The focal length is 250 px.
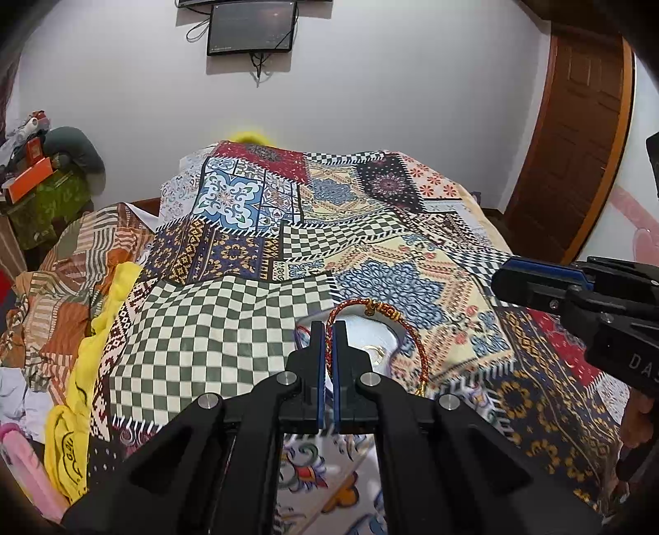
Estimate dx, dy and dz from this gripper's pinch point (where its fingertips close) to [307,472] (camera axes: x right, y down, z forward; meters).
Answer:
(-0.017, 0.127, 0.017)

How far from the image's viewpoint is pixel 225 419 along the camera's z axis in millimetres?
62

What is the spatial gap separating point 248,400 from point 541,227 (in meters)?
2.147

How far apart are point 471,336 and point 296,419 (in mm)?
214

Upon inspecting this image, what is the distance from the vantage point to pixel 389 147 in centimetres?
138.0

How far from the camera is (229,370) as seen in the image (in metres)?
0.200

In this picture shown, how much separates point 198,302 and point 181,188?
30.3cm

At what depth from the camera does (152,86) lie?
0.781 m

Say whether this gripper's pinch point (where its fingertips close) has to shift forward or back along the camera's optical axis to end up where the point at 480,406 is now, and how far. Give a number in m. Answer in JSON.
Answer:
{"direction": "forward", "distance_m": 0.028}

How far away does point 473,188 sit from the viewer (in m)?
1.734

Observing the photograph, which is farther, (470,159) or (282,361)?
(470,159)

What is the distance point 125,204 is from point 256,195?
1.810ft

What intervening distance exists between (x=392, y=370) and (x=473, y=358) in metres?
0.080

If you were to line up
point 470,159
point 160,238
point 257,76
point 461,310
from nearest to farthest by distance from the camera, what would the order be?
point 461,310
point 160,238
point 257,76
point 470,159

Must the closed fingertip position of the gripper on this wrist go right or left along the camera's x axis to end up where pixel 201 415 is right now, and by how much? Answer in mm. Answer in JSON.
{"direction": "left", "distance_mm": 38}

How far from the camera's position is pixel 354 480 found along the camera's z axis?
5.57 inches

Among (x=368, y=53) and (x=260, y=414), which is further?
(x=368, y=53)

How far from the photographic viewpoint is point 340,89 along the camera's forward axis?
1087mm

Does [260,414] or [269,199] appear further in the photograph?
[269,199]

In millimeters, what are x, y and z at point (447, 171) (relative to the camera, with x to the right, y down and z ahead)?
(828, -665, 1576)

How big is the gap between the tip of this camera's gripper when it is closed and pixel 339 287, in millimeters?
156

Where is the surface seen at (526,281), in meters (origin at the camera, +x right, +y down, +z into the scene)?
(0.099, 0.008, 0.099)

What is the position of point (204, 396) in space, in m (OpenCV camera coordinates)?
(-0.040, 0.042, 0.065)

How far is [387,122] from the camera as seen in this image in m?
1.265

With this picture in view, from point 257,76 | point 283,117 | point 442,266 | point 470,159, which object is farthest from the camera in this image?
point 470,159

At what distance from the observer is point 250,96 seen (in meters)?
1.006

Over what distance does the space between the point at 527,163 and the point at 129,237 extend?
2.525 metres
